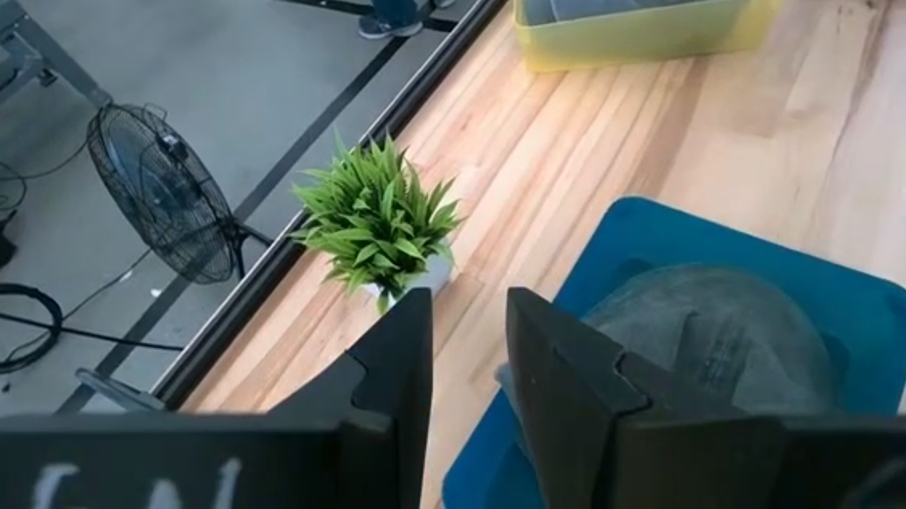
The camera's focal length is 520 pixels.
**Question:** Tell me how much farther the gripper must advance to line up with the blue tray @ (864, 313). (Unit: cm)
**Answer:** 19.1

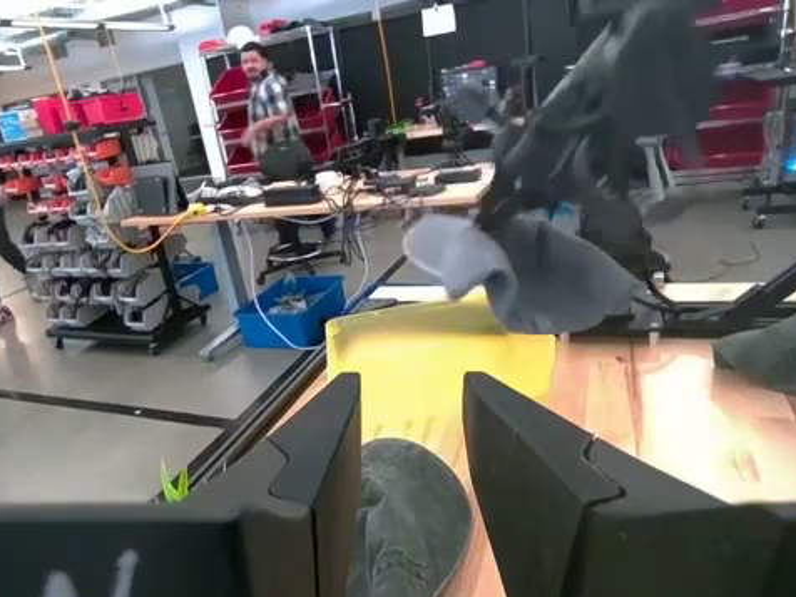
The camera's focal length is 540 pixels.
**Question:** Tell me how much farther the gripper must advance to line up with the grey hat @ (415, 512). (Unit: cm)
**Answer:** 26.5

